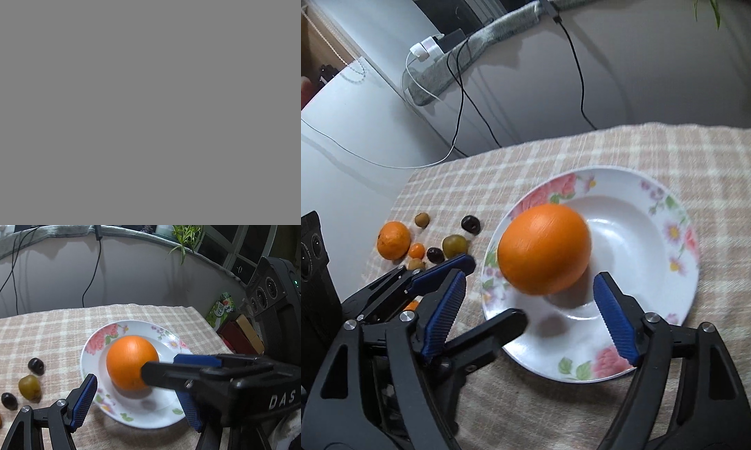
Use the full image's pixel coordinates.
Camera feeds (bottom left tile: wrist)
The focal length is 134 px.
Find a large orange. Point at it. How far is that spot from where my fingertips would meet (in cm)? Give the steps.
Where the fingertips would meet: pixel (135, 376), depth ≈ 13.1 cm
Large orange: pixel (132, 362), depth ≈ 13.3 cm
Forward = object depth - fingertip depth = 13.3 - 13.1 = 0.2 cm
Right of the fingertips ≈ -0.3 cm
Down from the fingertips ≈ -1.4 cm
Total distance = sqrt(forward^2 + right^2 + down^2) = sqrt(0.2^2 + (-0.3)^2 + (-1.4)^2) = 1.4 cm
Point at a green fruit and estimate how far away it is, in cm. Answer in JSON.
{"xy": [30, 386], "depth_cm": 11.8}
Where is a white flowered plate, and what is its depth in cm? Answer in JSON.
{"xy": [160, 420], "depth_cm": 13.3}
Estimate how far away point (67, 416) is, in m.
0.06
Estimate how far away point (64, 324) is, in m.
0.23
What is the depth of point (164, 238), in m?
0.38
